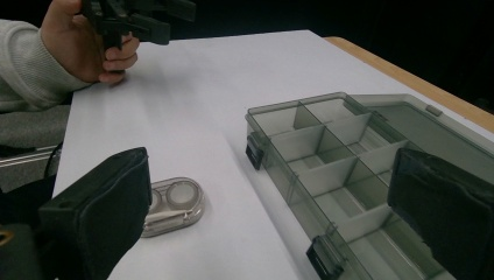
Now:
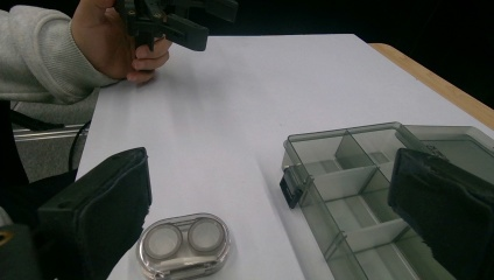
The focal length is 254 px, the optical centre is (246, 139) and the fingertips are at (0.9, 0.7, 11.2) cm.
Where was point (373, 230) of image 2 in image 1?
[320, 170]
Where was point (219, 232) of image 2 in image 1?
[193, 191]
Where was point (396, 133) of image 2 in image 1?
[344, 102]
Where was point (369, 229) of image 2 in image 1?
[317, 169]
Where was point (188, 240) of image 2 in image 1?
[166, 199]
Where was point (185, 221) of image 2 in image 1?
[163, 185]
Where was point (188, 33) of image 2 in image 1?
[152, 28]
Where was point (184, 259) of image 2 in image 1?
[164, 213]
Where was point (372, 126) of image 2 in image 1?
[320, 97]
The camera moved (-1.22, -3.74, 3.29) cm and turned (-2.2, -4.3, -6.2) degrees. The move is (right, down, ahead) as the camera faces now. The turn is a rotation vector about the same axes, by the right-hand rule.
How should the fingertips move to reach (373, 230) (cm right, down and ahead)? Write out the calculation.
Same point in image 1: (320, 170)
Lens distortion: small
With the camera's turn undone = (320, 170) rotated by (2.2, 4.3, 6.2) degrees = (337, 170)
Disparity in y = 170 - 230 = -60 px
Pixels from centre = 170 - 139 = 31 px
Depth = (focal length * move down - pixels from centre * move ahead) / disparity = (254 * (-3.74) - 31 * 3.29) / (-60) = (-949.96 - 101.99) / (-60) = -1051.95 / (-60) = 17.5 cm
Right of the camera = (x - centre x) * depth / focal length = (373 - 246) * 17.5 / 254 = 8.8 cm
Down from the camera = (y - centre y) * depth / focal length = (230 - 139) * 17.5 / 254 = 6.3 cm
From the fingertips = (right, down, depth) - fingertips = (8.8, 6.3, 17.5) - (0.9, 0.7, 11.2) = (7.9, 5.6, 6.3) cm
Is that point where the fingertips would close? no
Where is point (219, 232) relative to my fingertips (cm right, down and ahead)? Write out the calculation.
Same point in image 1: (193, 191)
Lens distortion: small
With the camera's turn undone = (193, 191) rotated by (2.2, 4.3, 6.2) degrees = (208, 175)
Disparity in y = 175 - 232 = -57 px
Pixels from centre = 175 - 139 = 36 px
Depth = (focal length * move down - pixels from centre * move ahead) / disparity = (254 * (-3.74) - 36 * 3.29) / (-57) = (-949.96 - 118.44) / (-57) = -1068.4 / (-57) = 18.7 cm
Right of the camera = (x - centre x) * depth / focal length = (219 - 246) * 18.7 / 254 = -2.0 cm
Down from the camera = (y - centre y) * depth / focal length = (232 - 139) * 18.7 / 254 = 6.8 cm
From the fingertips = (right, down, depth) - fingertips = (-2.0, 6.8, 18.7) - (0.9, 0.7, 11.2) = (-2.9, 6.1, 7.5) cm
Is that point where the fingertips would close? no
